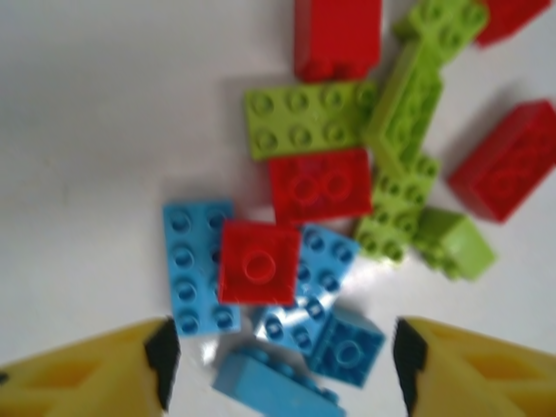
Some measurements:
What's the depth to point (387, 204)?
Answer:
Roughly 18 centimeters from the viewpoint.
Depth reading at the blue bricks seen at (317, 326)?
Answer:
Looks like 17 centimeters.
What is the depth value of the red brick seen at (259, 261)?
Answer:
The depth is 14 centimeters.
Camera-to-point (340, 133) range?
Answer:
16 centimeters, roughly.
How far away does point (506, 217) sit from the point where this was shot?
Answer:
I'd estimate 18 centimeters.
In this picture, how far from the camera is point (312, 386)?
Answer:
17 centimeters from the camera.
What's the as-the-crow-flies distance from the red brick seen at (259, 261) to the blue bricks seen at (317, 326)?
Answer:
6 centimeters or so.
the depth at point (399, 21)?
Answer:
Estimated at 17 centimeters.
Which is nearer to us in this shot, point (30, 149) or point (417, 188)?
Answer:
point (30, 149)
